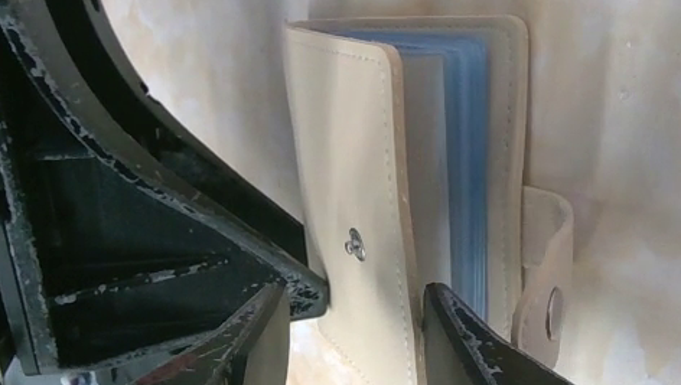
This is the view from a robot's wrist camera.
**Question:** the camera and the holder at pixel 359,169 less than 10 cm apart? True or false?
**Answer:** False.

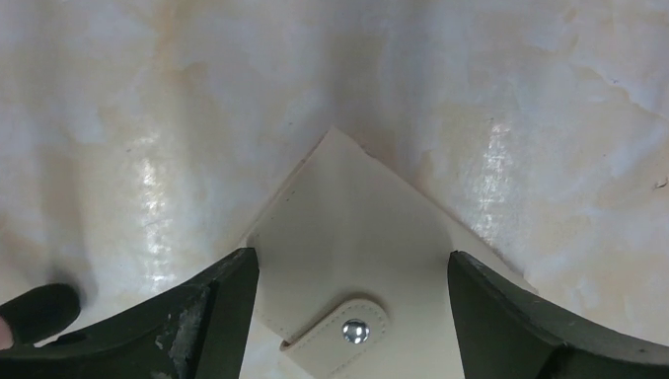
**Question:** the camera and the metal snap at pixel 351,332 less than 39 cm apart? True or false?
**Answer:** True.

